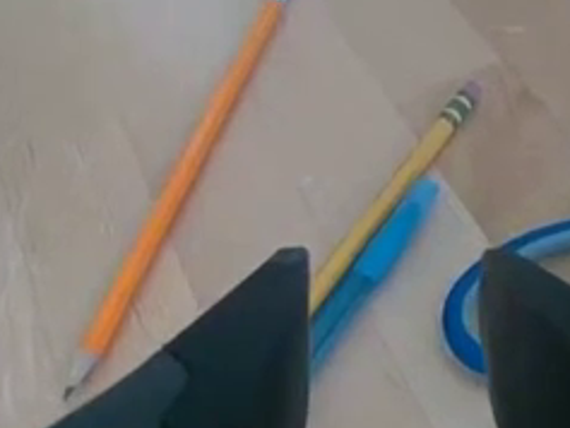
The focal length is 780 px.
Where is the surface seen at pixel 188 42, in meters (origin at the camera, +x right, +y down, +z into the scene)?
(-0.037, -0.068, 0.306)

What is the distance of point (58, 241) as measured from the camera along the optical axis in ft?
0.859

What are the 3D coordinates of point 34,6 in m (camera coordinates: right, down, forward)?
(-0.104, -0.087, 0.327)

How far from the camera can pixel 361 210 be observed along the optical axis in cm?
25.6

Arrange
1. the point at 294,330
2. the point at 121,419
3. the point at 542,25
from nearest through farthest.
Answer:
1. the point at 121,419
2. the point at 294,330
3. the point at 542,25

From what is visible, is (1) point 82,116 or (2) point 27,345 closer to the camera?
(2) point 27,345

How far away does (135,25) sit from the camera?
1.030ft

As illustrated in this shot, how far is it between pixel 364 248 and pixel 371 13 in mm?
107

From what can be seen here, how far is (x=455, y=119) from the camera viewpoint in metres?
0.268

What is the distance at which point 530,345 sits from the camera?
8.9 centimetres

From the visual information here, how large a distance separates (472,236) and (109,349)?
4.56 inches

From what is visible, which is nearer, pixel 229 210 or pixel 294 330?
pixel 294 330

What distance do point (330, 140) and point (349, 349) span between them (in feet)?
0.252

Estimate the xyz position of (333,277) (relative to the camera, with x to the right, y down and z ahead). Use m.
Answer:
(0.015, 0.019, 0.241)

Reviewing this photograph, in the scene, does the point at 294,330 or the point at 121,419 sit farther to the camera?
the point at 294,330

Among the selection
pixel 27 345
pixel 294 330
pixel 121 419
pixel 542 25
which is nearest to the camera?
pixel 121 419

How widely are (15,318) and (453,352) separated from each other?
0.133 metres

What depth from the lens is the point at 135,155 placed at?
27.8 centimetres

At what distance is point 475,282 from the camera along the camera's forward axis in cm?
22.8

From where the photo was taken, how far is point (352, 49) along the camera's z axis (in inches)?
11.55

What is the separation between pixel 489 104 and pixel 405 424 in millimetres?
117

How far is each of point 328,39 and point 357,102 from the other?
0.034 metres

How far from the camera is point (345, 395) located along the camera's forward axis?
8.81 inches
